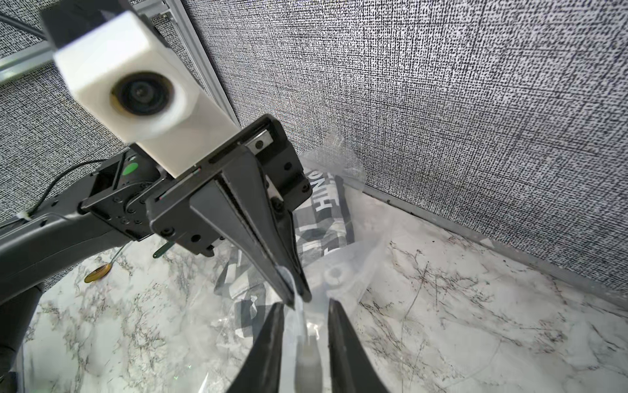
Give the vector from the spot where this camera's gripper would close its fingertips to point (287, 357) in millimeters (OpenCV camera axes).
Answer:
(-30, 189, 244)

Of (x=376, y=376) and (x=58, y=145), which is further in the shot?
(x=58, y=145)

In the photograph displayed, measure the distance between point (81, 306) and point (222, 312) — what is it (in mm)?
381

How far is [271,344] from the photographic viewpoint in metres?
0.070

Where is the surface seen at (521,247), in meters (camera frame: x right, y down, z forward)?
(0.388, 0.095, 0.394)

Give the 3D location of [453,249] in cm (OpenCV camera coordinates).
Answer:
(27.6, 10.2, 40.9)

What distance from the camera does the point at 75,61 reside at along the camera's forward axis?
6.8 cm

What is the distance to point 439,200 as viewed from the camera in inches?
18.08

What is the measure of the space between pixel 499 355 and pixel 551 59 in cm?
35.6

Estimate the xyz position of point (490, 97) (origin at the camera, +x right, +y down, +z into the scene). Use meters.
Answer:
(0.255, -0.120, 0.302)

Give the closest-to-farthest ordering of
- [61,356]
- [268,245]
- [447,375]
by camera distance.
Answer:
[268,245] < [447,375] < [61,356]

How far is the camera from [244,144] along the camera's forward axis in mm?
146

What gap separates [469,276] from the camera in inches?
14.80

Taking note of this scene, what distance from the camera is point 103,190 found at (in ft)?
0.668

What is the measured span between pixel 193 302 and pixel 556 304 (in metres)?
0.629

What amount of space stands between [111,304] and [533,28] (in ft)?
2.800

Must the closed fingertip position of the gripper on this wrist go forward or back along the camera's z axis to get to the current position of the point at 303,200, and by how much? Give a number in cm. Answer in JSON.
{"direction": "forward", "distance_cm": 8.5}

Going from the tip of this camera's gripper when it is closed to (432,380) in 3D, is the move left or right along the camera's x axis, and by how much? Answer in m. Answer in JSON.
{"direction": "right", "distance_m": 0.177}

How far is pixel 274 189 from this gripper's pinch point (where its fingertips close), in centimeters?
8.1

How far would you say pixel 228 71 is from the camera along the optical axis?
28.54 inches

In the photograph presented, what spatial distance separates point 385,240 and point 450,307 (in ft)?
0.470

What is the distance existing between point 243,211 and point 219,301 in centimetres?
41.4

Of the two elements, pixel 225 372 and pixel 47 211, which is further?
pixel 225 372

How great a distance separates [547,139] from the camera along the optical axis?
0.948 ft

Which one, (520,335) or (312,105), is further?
(312,105)

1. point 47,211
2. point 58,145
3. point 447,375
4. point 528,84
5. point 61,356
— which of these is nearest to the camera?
point 47,211

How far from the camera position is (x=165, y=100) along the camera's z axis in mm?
80
